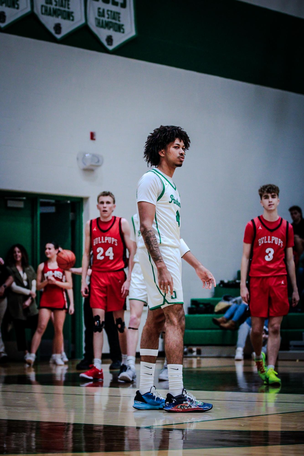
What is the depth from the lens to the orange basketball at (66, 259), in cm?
1504.3
